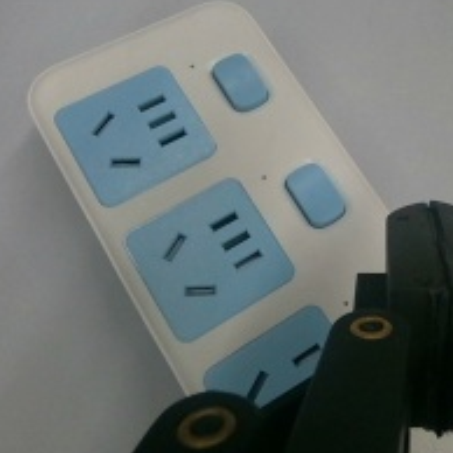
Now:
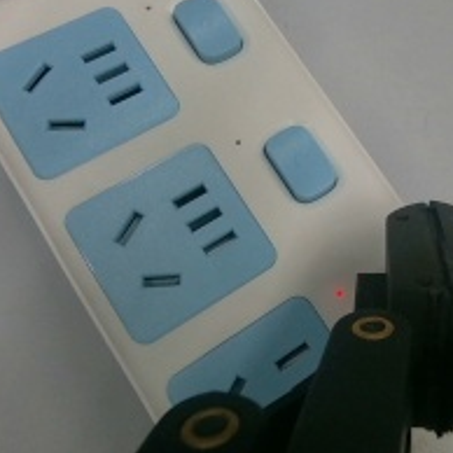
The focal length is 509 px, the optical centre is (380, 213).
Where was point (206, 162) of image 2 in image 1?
[238, 193]
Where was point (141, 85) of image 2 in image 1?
[185, 130]
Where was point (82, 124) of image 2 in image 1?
[138, 162]
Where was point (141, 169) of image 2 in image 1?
[185, 199]
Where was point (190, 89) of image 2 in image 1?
[225, 133]
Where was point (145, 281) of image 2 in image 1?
[187, 291]
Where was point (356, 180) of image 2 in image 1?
[361, 210]
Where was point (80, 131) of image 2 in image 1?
[136, 168]
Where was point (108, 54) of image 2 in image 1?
[159, 105]
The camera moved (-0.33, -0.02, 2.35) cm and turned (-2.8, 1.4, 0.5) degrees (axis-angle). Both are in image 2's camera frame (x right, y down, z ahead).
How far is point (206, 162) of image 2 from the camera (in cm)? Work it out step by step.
In image 1: (238, 193)
Lens distortion: small
With the camera's turn undone = (238, 193) rotated by (2.8, -1.4, -0.5) degrees = (224, 169)
Shift in x = 224 − 206 = 18 px
Pixels from centre = 224 − 380 = -156 px
Depth = (focal length × move right − pixels from centre × move ahead) / shift = (509 × (-0.33) − (-156) × 2.35) / 18 = (-167.97 − (-366.6)) / 18 = 198.63 / 18 = 11.0 cm
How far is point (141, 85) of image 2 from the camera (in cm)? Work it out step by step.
In image 1: (185, 130)
Lens distortion: small
With the camera's turn undone = (185, 130) rotated by (2.8, -1.4, -0.5) degrees = (168, 105)
Shift in x = 168 − 141 = 27 px
Pixels from centre = 168 − 380 = -212 px
Depth = (focal length × move right − pixels from centre × move ahead) / shift = (509 × (-0.33) − (-212) × 2.35) / 27 = (-167.97 − (-498.2)) / 27 = 330.23 / 27 = 12.2 cm
